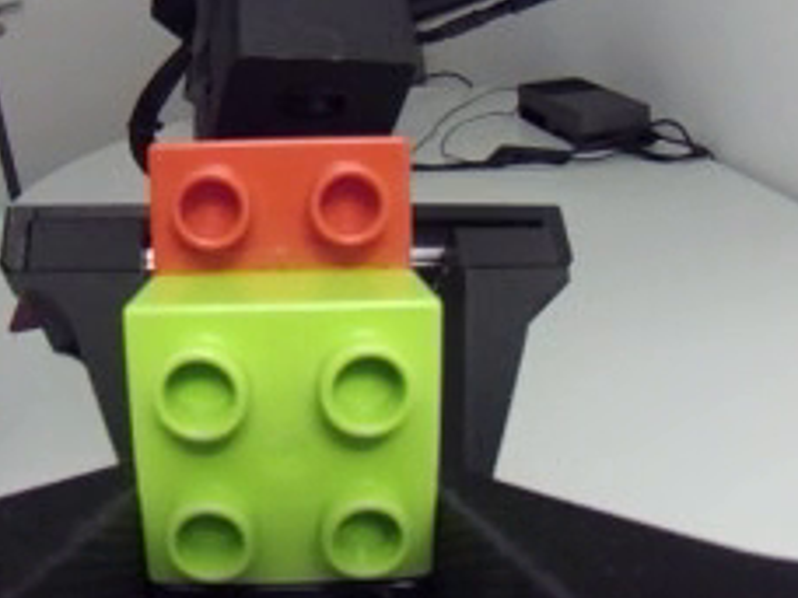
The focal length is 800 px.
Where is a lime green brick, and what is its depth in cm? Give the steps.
Pixel: (281, 358)
Edges: (134, 426), (439, 426)
Size in the image = 439 - 134 = 305 px
Physical size ≈ 3.4 cm
Distance from the camera = focal length * physical size / size in the image = 800 * 3.4 / 305 = 8.9 cm
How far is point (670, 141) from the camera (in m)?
1.029
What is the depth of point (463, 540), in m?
0.079
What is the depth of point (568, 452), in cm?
48.1
